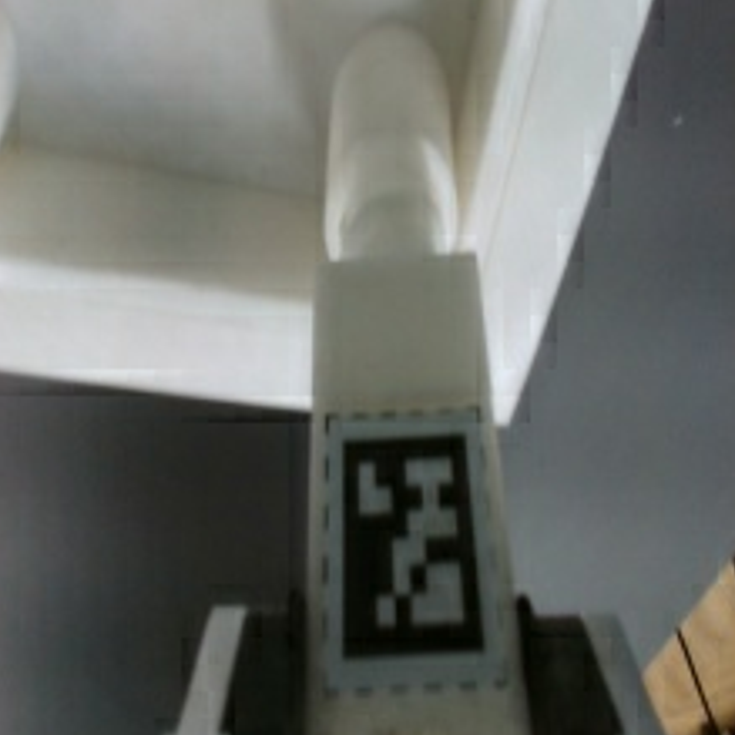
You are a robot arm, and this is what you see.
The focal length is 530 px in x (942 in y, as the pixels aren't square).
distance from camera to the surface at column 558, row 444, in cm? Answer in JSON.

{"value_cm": 22.2}

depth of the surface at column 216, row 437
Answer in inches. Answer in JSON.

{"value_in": 8.6}

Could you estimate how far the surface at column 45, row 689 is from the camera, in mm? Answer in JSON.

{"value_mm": 317}

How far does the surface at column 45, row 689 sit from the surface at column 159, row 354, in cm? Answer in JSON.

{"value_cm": 23.7}

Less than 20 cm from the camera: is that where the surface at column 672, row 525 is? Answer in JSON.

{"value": false}

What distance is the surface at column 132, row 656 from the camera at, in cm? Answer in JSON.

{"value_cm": 30.1}

